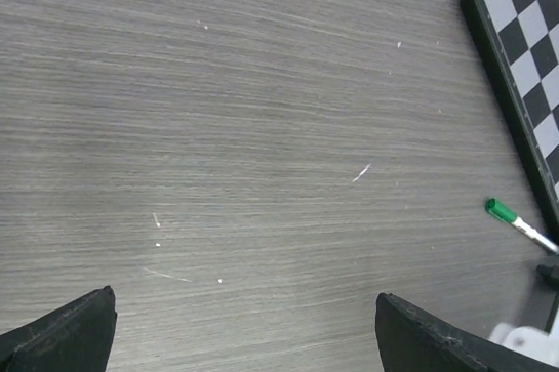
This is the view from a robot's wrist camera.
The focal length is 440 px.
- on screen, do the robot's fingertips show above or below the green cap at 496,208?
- below
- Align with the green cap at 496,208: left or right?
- right
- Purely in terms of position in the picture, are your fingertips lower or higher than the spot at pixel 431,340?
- higher
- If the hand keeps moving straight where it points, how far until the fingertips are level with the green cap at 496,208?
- approximately 0.244 meters
